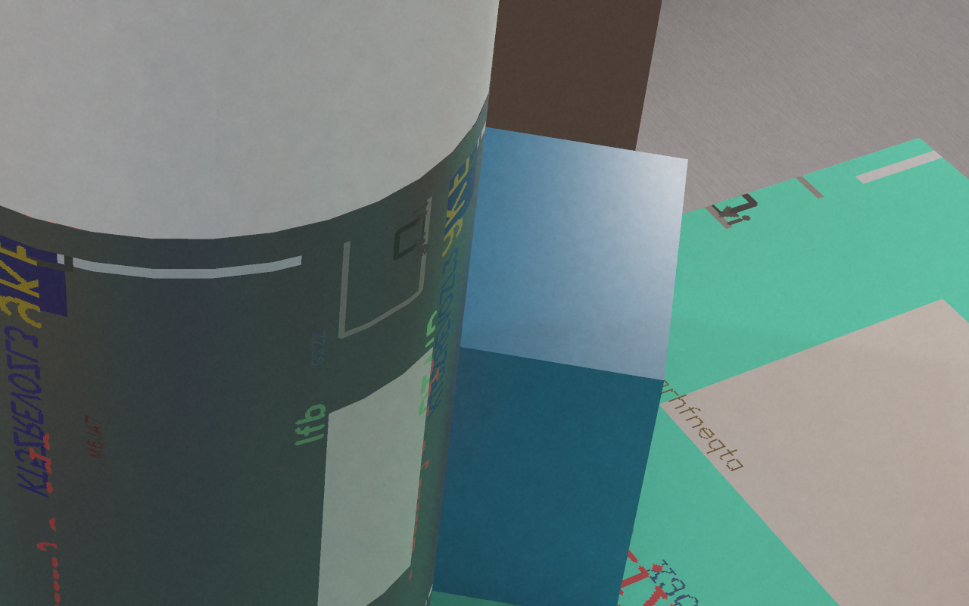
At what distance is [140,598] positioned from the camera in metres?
0.258

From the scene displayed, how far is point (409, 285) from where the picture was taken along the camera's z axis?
0.791ft

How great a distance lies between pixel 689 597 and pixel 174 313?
184 millimetres

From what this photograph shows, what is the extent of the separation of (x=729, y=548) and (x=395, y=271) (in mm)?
177

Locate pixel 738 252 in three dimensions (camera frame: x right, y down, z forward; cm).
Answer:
(5.9, -1.2, 46.5)

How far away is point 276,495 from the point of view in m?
0.249

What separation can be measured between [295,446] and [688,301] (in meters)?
0.217

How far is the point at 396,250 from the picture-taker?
235mm

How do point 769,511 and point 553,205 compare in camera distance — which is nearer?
point 553,205

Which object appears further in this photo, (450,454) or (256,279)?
(450,454)

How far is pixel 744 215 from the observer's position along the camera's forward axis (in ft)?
1.562

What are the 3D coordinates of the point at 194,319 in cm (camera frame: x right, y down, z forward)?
(-3.3, 0.2, 22.6)

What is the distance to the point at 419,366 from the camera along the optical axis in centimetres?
25.4

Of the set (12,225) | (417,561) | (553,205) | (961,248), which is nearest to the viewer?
(12,225)

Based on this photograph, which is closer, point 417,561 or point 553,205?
point 417,561

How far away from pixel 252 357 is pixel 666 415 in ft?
0.661

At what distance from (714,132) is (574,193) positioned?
1678mm

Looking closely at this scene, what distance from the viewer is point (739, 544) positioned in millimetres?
397

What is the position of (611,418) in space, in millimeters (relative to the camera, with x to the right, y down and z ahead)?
(22, 20, 345)

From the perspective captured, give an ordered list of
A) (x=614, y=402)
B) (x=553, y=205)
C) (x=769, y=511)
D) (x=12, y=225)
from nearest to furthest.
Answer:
(x=12, y=225), (x=614, y=402), (x=553, y=205), (x=769, y=511)

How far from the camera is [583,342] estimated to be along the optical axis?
0.343 meters

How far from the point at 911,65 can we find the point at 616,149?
1.838 m

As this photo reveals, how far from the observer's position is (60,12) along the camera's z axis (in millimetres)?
200
